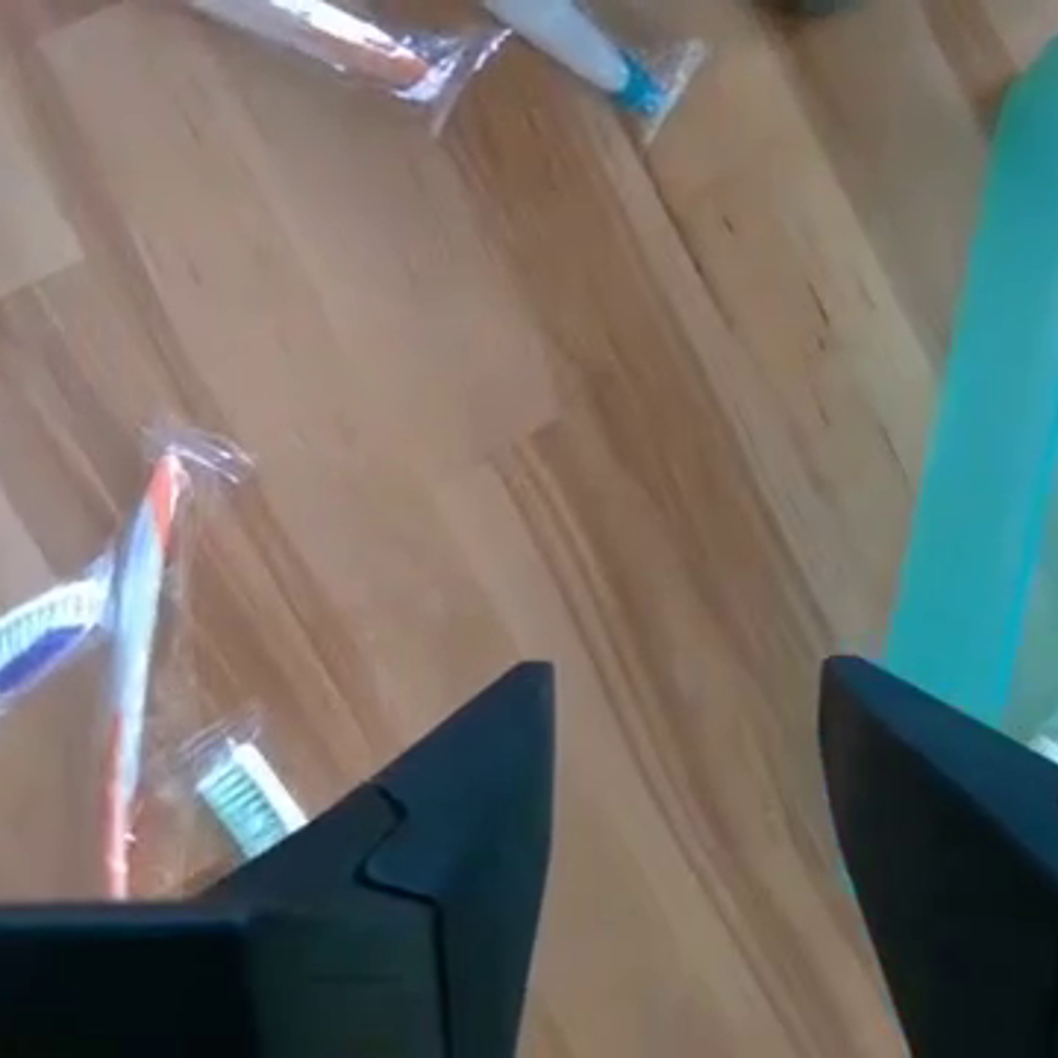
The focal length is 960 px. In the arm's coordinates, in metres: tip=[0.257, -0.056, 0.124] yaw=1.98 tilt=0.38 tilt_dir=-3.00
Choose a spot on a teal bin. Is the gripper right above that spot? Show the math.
Teal bin: at (1035, 442)
Going straight down, the gripper lands at: (600, 605)
Gap right in the image ≈ 0.085 m
Gap up in the image ≈ 0.037 m
Image right, in the arm's axes = (cos(yaw), sin(yaw)) = (cos(1.98), sin(1.98)) = (-0.398, 0.917)
Image up, in the arm's axes = (-sin(yaw), cos(yaw)) = (-0.917, -0.398)
Move = gap right * image right + gap up * image up = 0.085 * (-0.398, 0.917) + 0.037 * (-0.917, -0.398) = (-0.068, 0.063) m
Goal = tip + move = (0.257, -0.056) + (-0.068, 0.063) = (0.189, 0.007) m
Length of the move = sqrt((-0.068)^2 + 0.063^2) = 0.093 m
Lined up (within 0.02 m)? 0.093 >= 0.02, so no
